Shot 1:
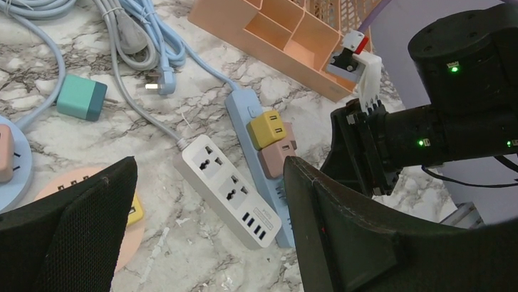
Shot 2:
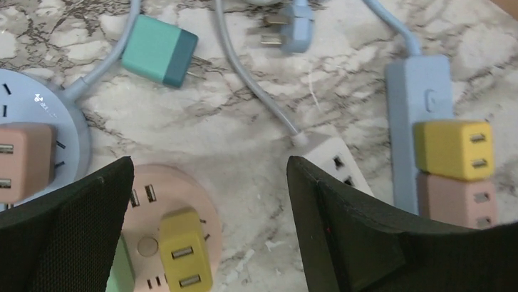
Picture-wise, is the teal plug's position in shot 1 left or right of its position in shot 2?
left
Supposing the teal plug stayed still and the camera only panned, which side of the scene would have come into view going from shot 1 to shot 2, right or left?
left
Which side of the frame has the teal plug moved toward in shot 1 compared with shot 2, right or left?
left
